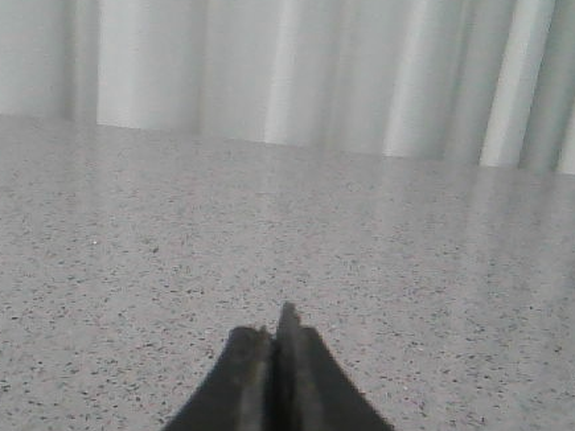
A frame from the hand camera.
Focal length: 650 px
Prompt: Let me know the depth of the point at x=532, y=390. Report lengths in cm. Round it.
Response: Roughly 30 cm from the viewpoint.

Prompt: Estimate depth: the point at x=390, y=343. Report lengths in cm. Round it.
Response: Approximately 32 cm.

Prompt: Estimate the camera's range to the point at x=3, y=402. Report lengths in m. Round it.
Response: That's 0.25 m.

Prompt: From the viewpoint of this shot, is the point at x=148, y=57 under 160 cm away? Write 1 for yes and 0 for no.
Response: 1

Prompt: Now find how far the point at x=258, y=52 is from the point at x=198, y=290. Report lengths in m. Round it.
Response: Estimated: 0.39 m.

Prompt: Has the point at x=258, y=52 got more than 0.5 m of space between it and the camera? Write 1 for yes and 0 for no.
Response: 1

